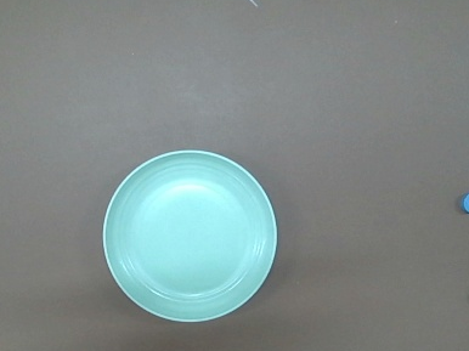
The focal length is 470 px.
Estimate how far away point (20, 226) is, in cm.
55.9
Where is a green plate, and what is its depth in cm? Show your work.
Position in the image: (188, 222)
Opposite edges: (103, 236), (276, 236)
Size in pixels = 276 - 103 = 173 px
Real size ≈ 19.6 cm
Depth = focal length · real size / size in pixels = 470 · 19.6 / 173 = 53.2 cm
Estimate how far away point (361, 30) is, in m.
0.534
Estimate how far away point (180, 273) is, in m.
0.557
